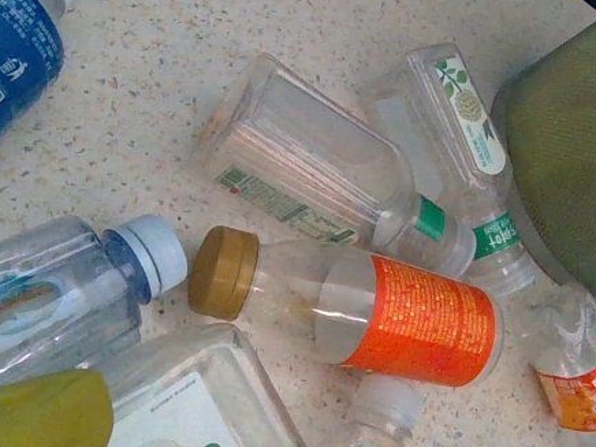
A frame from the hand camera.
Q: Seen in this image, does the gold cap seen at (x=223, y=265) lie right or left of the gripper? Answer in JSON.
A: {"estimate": "left"}
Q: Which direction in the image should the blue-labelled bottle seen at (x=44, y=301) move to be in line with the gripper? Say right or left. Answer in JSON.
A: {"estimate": "right"}
